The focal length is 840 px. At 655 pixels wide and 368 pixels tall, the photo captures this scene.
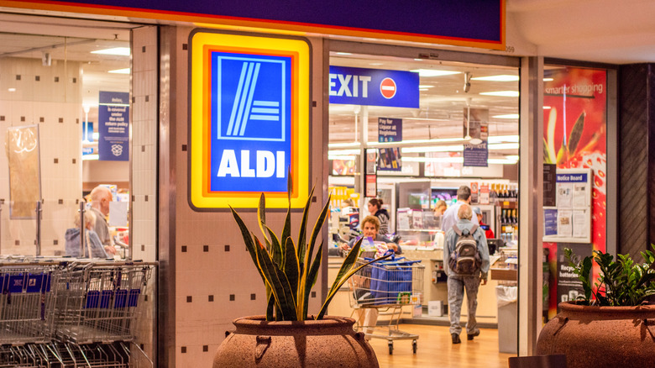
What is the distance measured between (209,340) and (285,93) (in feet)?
6.60

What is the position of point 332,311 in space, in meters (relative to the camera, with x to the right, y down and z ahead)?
(0.07, 1.69, 11.17)

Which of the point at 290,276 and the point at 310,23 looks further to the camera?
the point at 310,23

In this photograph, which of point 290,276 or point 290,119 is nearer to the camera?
point 290,276

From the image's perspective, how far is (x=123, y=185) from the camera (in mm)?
14164

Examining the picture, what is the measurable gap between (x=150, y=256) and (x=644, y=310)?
141 inches

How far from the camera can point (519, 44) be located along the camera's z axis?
7656 millimetres

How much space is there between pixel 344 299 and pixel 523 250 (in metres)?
3.91

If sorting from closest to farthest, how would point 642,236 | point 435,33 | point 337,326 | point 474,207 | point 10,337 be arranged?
point 337,326, point 10,337, point 435,33, point 642,236, point 474,207

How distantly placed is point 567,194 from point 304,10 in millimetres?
3607

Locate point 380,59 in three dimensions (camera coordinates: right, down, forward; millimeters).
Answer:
(461, -1078, 7273)

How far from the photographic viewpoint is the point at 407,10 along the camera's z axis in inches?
268

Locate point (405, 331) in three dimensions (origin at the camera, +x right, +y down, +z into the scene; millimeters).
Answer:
(1024, 1944, 11094)

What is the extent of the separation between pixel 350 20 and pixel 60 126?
3278 millimetres

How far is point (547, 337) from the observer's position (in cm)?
491

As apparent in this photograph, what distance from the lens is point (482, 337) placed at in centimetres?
1087

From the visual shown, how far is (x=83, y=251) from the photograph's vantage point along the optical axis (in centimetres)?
776

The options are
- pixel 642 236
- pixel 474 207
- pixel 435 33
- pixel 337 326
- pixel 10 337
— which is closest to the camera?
pixel 337 326

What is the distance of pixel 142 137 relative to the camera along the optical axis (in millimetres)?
6504

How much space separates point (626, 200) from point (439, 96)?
529 cm

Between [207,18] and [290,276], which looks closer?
[290,276]

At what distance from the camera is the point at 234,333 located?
4.09 metres

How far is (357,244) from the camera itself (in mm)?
4219
